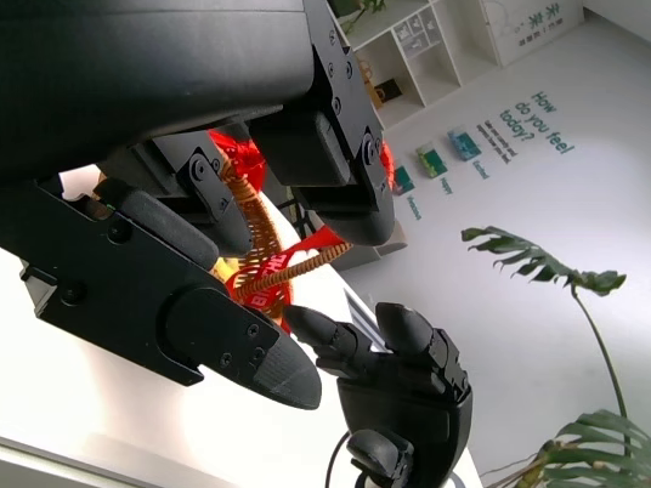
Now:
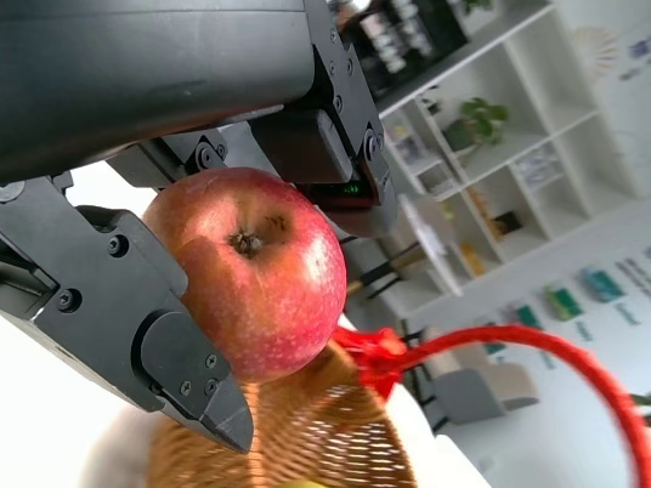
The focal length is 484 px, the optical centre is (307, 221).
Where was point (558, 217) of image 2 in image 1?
[432, 85]
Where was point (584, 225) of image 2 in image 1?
[454, 91]
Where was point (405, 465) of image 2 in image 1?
[269, 232]
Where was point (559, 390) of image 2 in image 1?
[423, 235]
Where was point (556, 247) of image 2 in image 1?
[429, 112]
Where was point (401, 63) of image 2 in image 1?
out of view
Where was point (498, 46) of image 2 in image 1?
out of view
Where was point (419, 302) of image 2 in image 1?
hidden
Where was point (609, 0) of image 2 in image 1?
out of view
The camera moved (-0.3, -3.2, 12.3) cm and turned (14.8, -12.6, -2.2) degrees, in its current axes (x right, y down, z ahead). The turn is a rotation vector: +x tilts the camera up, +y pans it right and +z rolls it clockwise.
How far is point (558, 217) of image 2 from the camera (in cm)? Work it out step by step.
Same point in image 1: (432, 85)
Lens distortion: small
With the camera's turn undone = (432, 85) rotated by (-14.8, 12.6, 2.2) degrees = (551, 215)
Parallax in x = 551 − 558 = -7 px, too small to triangulate
Depth ≈ 368.9 cm
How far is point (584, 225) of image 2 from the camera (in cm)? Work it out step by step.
Same point in image 1: (454, 91)
Lens distortion: small
With the camera's turn undone = (454, 91) rotated by (-14.8, 12.6, 2.2) degrees = (576, 221)
Parallax in x = 576 − 584 = -8 px, too small to triangulate
Depth ≈ 356.1 cm
